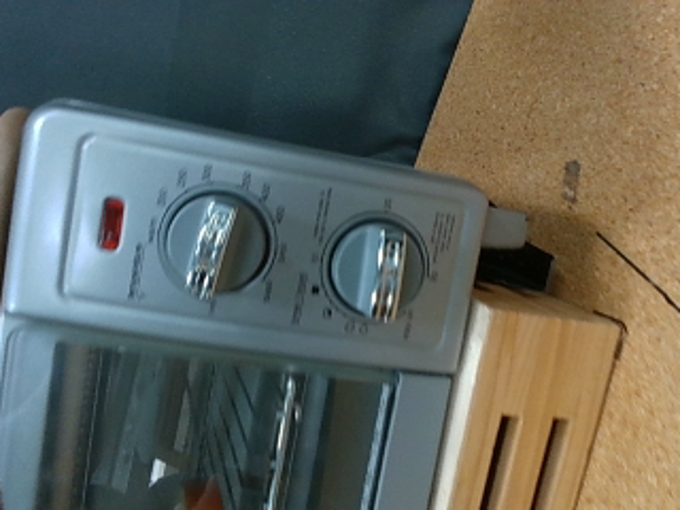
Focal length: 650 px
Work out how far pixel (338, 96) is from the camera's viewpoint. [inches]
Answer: 20.1
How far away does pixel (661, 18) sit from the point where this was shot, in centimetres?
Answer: 28.9
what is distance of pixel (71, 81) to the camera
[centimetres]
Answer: 48.0
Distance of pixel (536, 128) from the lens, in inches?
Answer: 14.6
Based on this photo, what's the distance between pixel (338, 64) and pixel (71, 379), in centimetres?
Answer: 33.2
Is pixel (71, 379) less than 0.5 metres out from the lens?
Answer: Yes.
